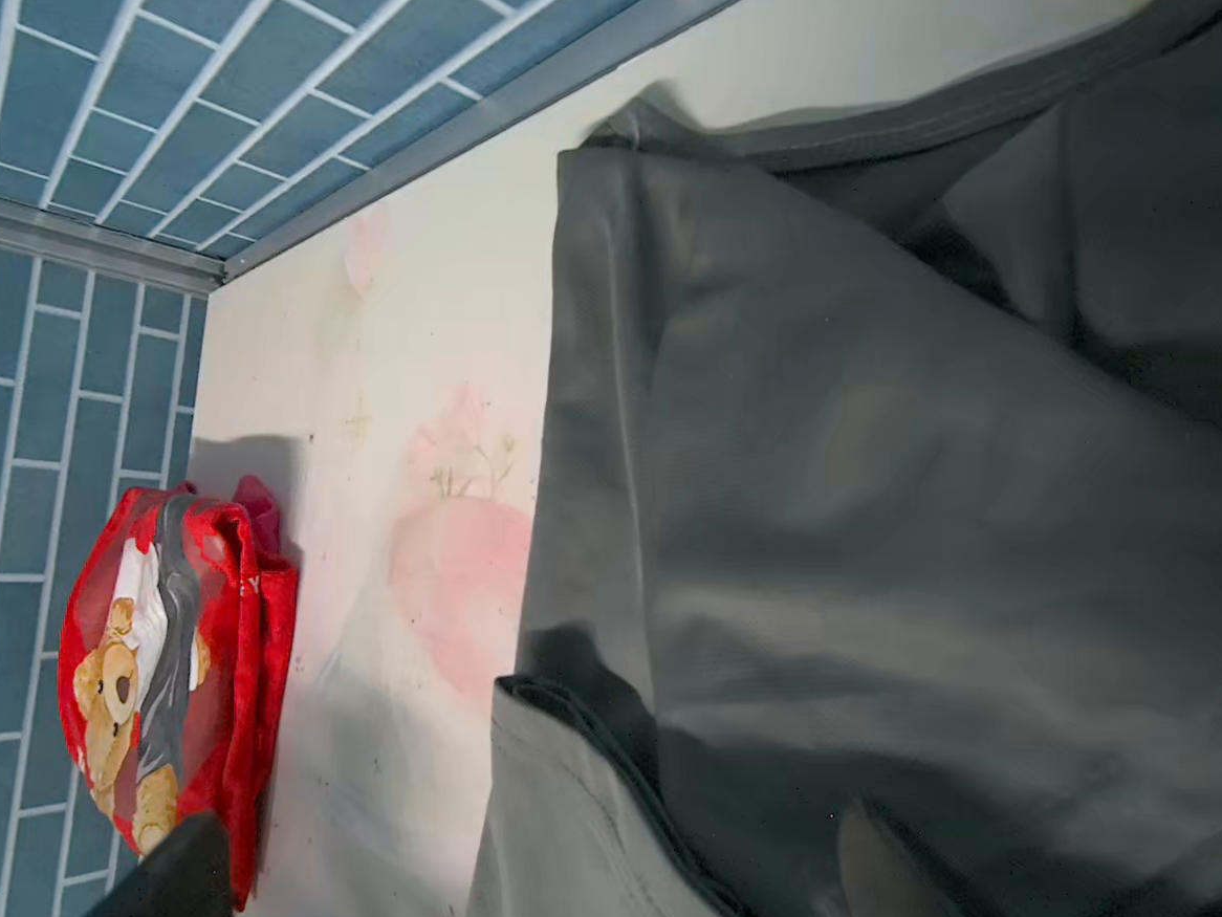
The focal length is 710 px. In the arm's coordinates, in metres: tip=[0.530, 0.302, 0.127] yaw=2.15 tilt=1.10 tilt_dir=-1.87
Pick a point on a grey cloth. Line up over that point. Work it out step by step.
Grey cloth: at (873, 551)
Going straight down, the gripper lands at: (849, 768)
Error right in the picture: about 0.015 m
Error up in the picture: about 0.041 m
Picture right, in the arm's axes = (cos(yaw), sin(yaw)) = (cos(2.15), sin(2.15)) = (-0.547, 0.837)
Picture up, in the arm's axes = (-sin(yaw), cos(yaw)) = (-0.837, -0.547)
Move = error right * picture right + error up * picture up = 0.015 * (-0.547, 0.837) + 0.041 * (-0.837, -0.547) = (-0.043, -0.010) m
New position = tip + move = (0.530, 0.302) + (-0.043, -0.010) = (0.487, 0.292) m
Length of the move = sqrt((-0.043)^2 + (-0.010)^2) = 0.044 m
Lined up already (within 0.02 m)? 0.044 >= 0.02, so no
